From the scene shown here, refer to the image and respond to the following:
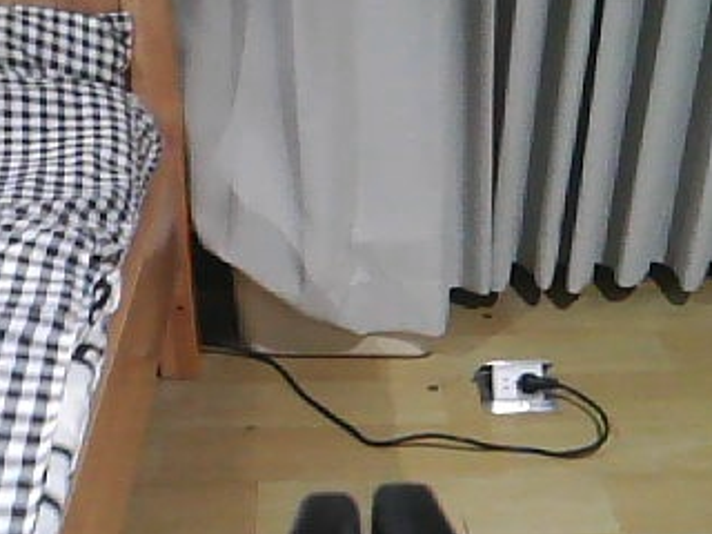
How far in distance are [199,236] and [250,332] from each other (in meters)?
0.224

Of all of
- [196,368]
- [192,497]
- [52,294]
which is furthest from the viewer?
[196,368]

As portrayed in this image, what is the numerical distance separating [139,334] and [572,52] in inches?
35.39

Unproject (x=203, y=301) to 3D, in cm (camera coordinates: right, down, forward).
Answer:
(-25.6, 5.9, 184.7)

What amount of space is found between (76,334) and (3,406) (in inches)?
5.52

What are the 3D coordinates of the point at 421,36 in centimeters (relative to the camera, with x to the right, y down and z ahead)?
(9.7, -33.9, 162.8)

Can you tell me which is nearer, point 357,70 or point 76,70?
point 76,70

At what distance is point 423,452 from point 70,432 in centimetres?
85.1

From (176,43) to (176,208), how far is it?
0.236m

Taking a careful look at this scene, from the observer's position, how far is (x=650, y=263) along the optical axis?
2138 mm

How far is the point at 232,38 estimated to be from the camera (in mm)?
1639

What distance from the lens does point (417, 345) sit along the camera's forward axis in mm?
1849

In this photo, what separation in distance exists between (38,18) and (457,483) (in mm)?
862

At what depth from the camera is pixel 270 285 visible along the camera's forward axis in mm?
1697

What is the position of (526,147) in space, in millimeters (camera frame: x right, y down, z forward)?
(288, -201, 1860)

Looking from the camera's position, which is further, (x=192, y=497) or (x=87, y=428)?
(x=192, y=497)

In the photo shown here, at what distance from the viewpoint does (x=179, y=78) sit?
160.5 centimetres

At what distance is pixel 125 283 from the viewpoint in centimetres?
119.3

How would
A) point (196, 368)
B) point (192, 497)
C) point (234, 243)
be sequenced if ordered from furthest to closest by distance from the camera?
point (196, 368) → point (234, 243) → point (192, 497)

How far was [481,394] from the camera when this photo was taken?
1.769 m

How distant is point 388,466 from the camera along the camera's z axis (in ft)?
5.278

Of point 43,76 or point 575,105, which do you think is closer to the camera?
point 43,76

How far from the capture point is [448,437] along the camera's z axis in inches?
65.77
